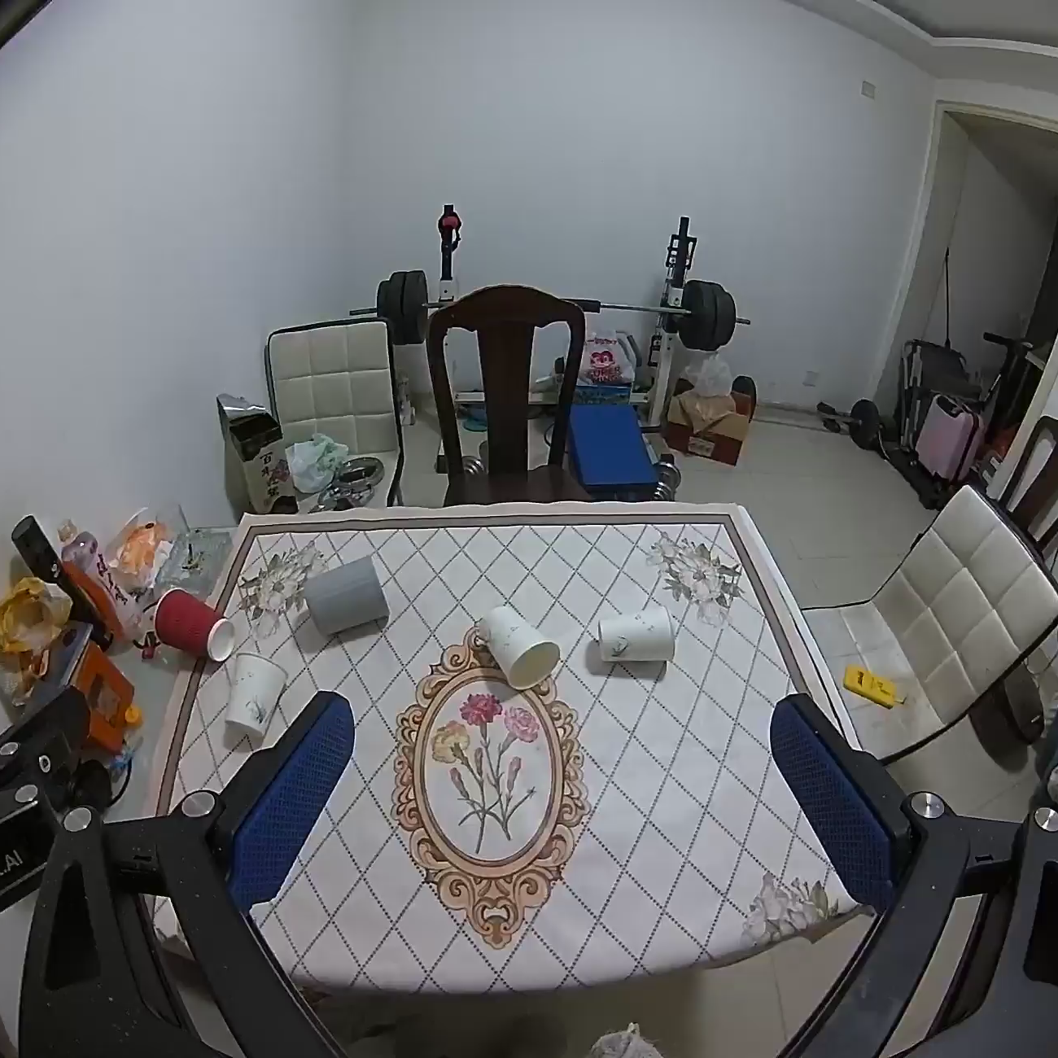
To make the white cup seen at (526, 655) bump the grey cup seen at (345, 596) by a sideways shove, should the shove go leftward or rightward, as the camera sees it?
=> leftward
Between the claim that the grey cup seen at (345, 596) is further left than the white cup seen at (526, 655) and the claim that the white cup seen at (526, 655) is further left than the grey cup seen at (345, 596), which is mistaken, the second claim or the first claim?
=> the second claim
